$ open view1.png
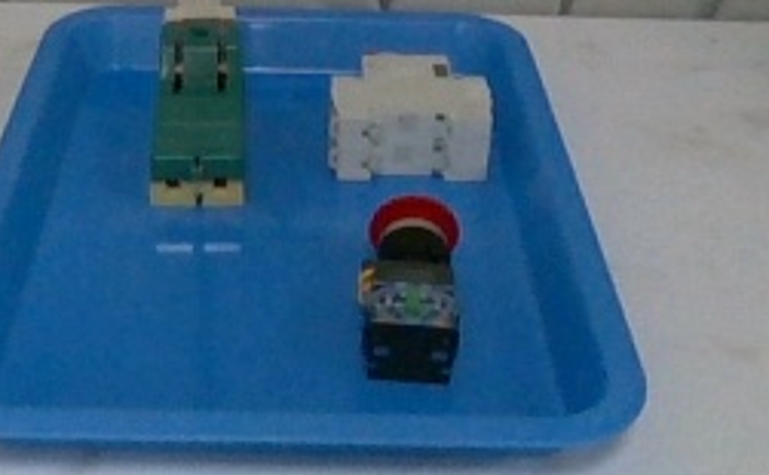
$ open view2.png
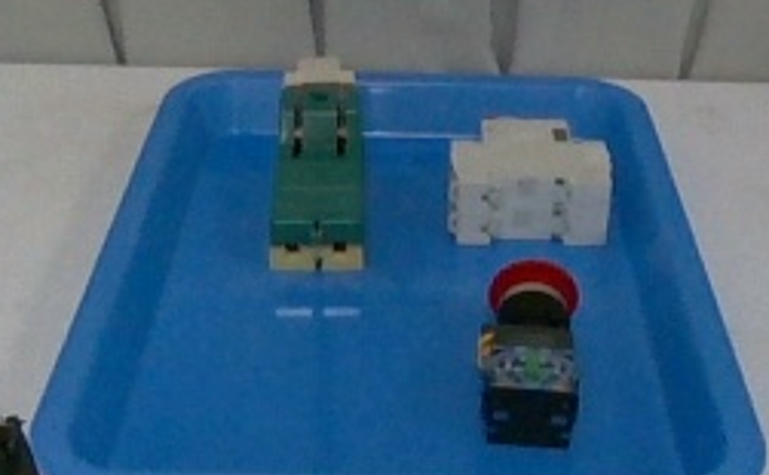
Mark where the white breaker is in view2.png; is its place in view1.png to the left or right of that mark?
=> Left
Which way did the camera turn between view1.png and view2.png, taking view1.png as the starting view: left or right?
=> Left
